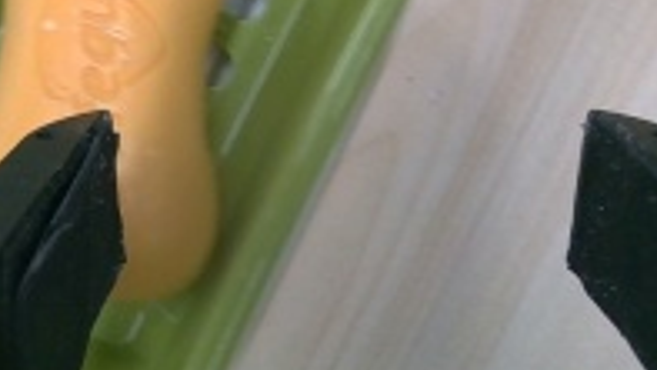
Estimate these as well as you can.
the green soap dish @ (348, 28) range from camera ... 142mm
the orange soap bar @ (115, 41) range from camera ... 124mm
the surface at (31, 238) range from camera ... 70mm
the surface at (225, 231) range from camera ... 146mm
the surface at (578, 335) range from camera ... 185mm
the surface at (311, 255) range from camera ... 173mm
